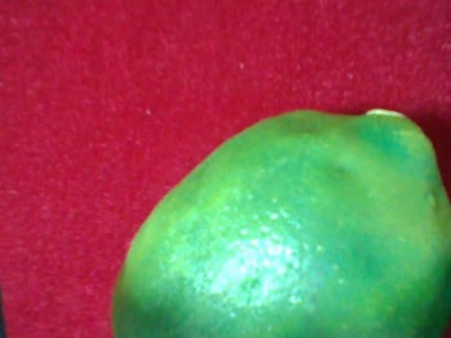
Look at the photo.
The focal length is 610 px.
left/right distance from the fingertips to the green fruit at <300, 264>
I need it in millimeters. Should be 13mm right.
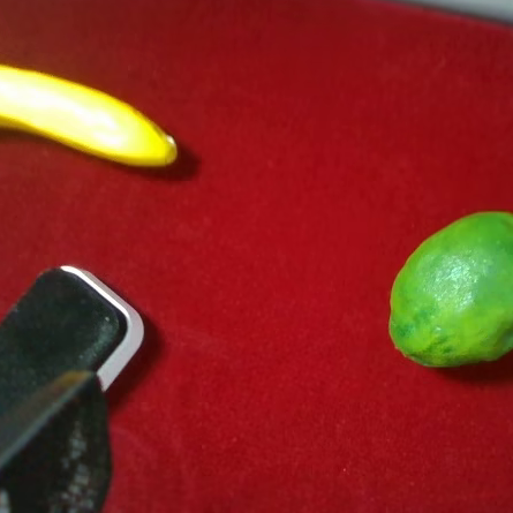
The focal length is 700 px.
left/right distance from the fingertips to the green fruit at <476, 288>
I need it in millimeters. Should be 57mm right.
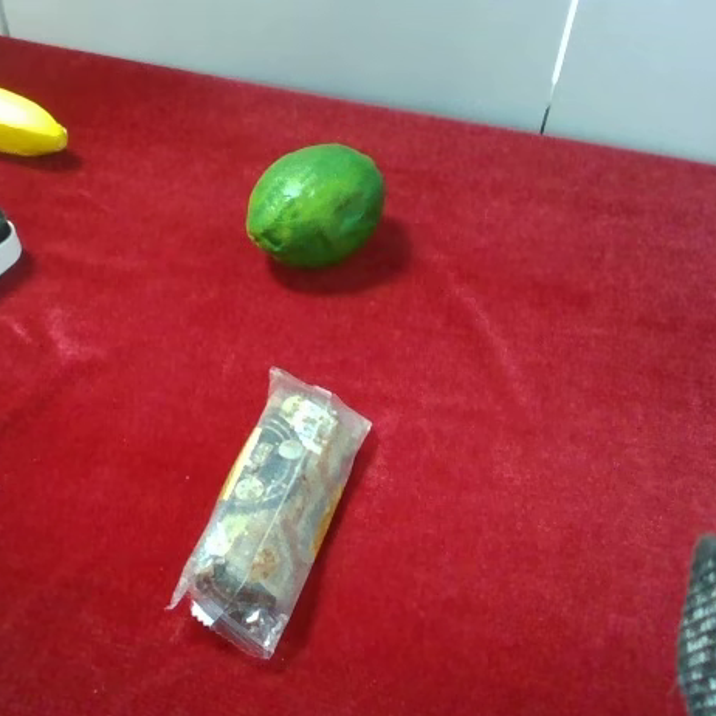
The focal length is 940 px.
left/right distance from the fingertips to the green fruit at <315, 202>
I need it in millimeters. Should be 22mm right.
